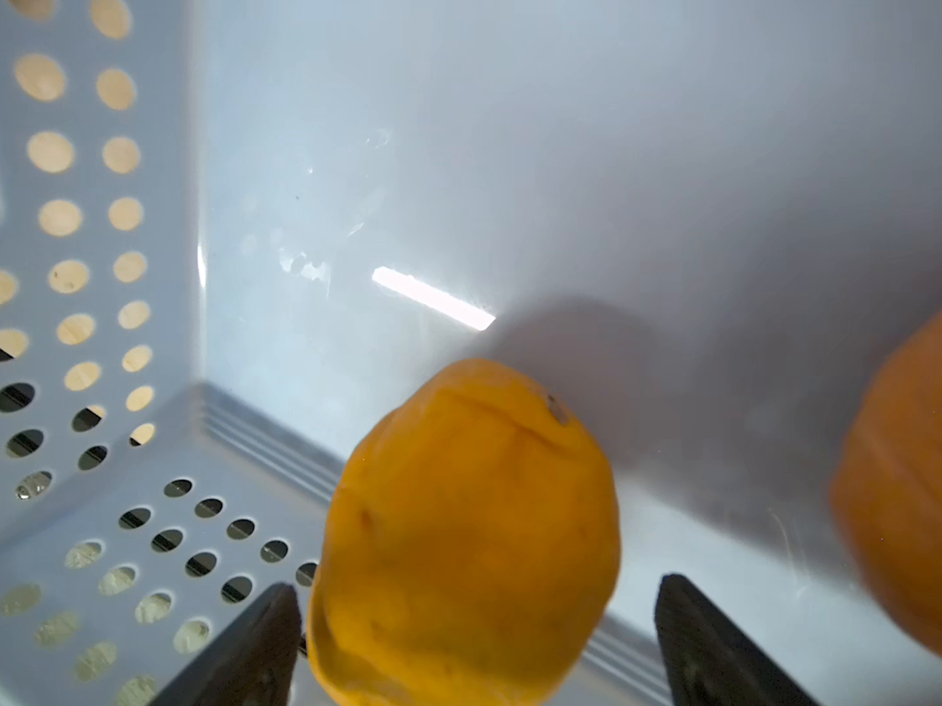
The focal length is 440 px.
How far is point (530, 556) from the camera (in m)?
0.080
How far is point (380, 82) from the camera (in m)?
0.105
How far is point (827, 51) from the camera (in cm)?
7.5
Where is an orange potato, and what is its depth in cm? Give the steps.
Position in the image: (462, 554)
Endpoints: (326, 519), (613, 589)
Size in pixels = sqrt((613 - 326)**2 + (589 - 519)**2) = 295 px
Physical size ~ 5.8 cm
Distance from the camera = focal length * physical size / size in pixels = 440 * 5.8 / 295 = 8.7 cm
